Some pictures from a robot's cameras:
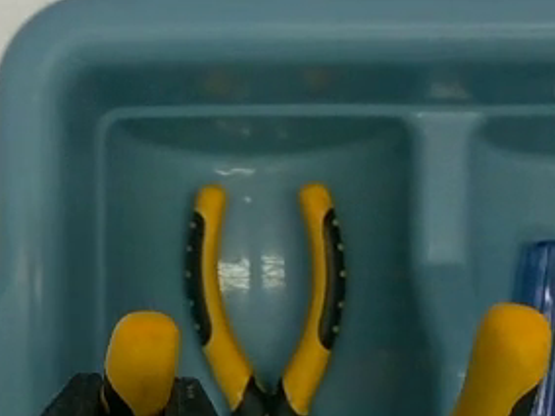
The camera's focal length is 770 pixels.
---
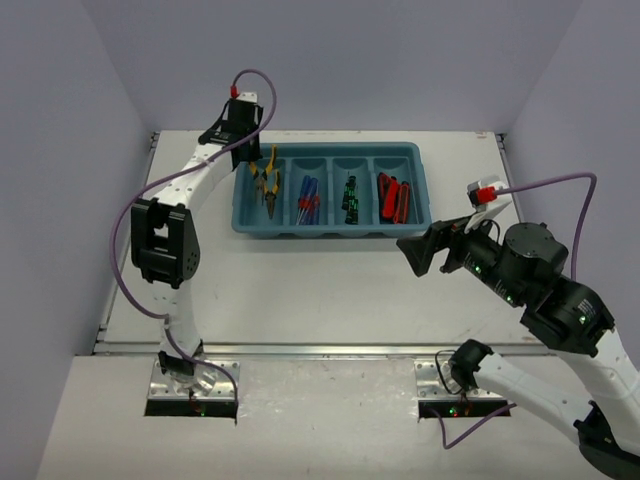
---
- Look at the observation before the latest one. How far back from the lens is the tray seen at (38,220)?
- 210 mm
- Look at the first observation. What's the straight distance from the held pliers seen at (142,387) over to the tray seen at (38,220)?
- 100 mm
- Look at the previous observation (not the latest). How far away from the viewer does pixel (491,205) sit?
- 296 mm
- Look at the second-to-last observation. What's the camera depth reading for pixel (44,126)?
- 212 mm
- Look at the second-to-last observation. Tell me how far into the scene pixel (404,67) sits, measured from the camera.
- 233 mm
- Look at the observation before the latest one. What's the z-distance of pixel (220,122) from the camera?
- 262 mm
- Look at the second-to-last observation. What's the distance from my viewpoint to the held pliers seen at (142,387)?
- 124 mm
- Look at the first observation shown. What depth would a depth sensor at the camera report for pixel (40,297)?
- 207 mm
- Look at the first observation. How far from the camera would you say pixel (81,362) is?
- 228 mm
